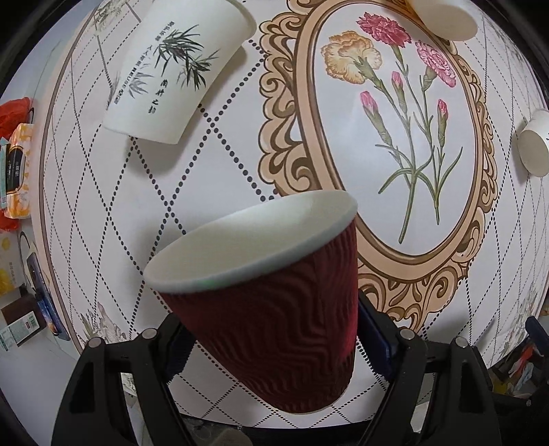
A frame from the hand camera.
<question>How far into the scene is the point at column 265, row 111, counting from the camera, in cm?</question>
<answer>~12 cm</answer>
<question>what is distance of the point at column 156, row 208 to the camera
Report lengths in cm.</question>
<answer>~14 cm</answer>
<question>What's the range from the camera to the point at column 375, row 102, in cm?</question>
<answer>~11 cm</answer>
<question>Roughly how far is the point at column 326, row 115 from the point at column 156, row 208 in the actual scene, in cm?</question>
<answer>~13 cm</answer>
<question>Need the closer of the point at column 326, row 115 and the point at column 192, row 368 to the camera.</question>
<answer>the point at column 326, row 115</answer>
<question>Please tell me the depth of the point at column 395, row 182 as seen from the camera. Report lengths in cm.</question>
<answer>~12 cm</answer>
